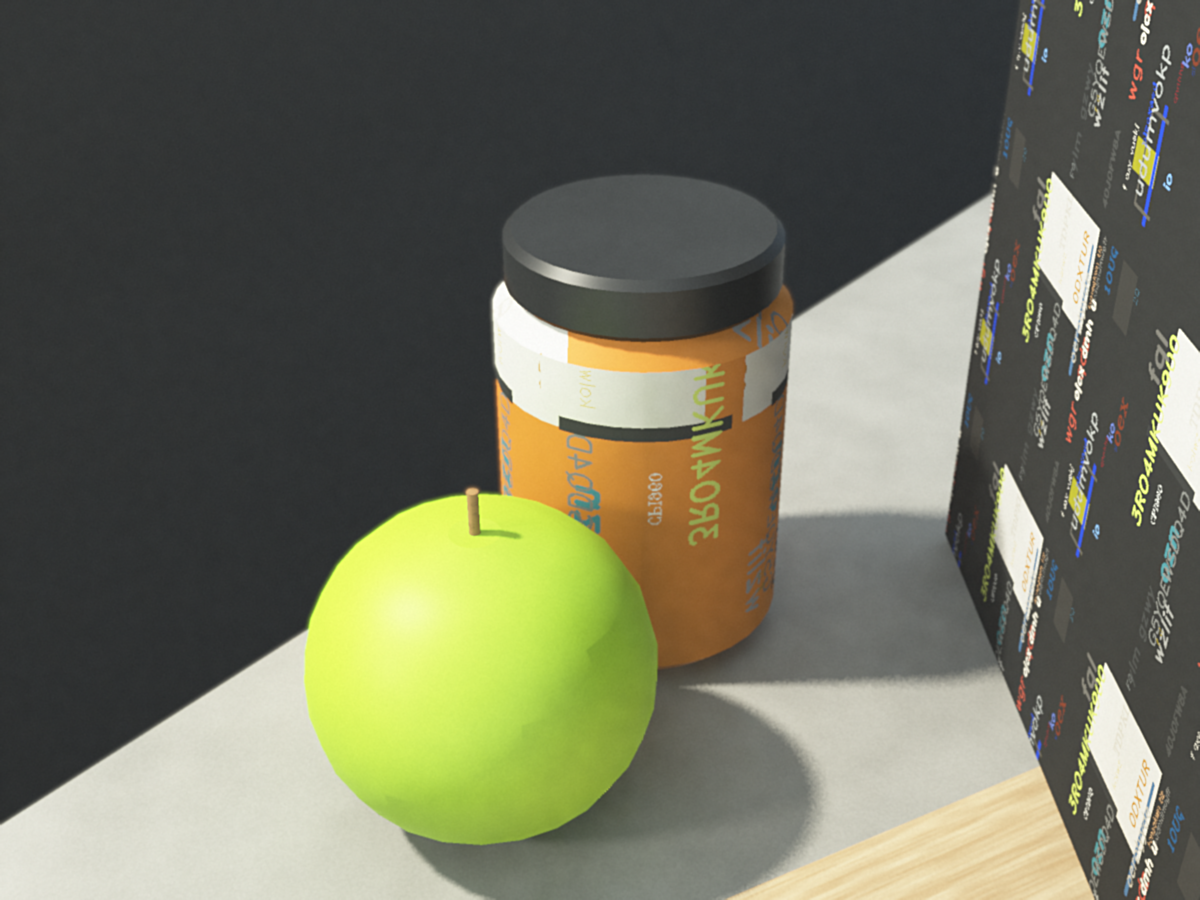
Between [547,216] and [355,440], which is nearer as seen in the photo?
[547,216]

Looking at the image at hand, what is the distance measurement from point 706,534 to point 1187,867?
130mm

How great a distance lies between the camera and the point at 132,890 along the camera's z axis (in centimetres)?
31.9

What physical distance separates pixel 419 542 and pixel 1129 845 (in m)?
0.15

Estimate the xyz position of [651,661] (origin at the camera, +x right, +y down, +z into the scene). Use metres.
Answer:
(0.011, 0.045, 0.316)

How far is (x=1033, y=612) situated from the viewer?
35.0cm

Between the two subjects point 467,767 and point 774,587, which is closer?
point 467,767

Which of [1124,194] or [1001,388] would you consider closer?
[1124,194]

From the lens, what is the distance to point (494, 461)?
832mm

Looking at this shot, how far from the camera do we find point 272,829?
1.095 ft

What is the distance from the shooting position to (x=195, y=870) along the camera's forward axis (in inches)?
12.74

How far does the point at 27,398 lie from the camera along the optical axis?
0.58 m

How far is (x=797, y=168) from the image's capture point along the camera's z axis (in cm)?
98.5

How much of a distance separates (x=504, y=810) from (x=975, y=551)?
0.529ft

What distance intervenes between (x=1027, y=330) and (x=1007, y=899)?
128mm

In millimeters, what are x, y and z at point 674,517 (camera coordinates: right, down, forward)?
(17, 16, 349)

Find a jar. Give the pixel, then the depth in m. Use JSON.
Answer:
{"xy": [652, 389], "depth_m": 0.330}

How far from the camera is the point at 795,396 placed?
499mm
